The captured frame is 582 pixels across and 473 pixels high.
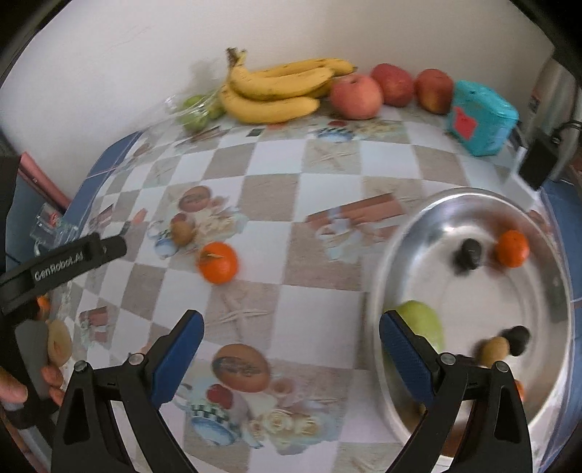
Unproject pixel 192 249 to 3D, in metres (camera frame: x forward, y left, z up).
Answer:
(0.222, 0.104, 0.001)

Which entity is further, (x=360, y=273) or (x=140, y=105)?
(x=140, y=105)

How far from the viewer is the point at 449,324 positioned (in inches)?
5.43

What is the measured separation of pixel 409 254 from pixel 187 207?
0.806ft

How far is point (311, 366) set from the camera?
0.150 metres

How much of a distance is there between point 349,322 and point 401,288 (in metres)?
0.048

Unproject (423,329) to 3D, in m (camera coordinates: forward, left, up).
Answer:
(0.113, -0.082, -0.049)

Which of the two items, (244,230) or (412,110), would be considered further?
(412,110)

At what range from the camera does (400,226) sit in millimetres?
150

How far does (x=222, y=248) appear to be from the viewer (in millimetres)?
179

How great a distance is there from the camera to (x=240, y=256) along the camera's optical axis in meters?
0.205

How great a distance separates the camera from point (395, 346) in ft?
0.290

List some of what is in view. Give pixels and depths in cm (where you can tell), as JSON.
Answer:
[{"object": "green pear", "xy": [422, 322], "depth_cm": 11.6}, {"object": "round metal tray", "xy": [546, 262]}]

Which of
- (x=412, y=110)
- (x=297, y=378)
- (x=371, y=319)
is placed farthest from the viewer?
(x=412, y=110)

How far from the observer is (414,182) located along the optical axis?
0.651ft

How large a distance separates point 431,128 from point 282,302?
30.3cm

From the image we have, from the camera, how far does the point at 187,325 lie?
92 millimetres

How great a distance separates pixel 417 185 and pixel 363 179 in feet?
0.192
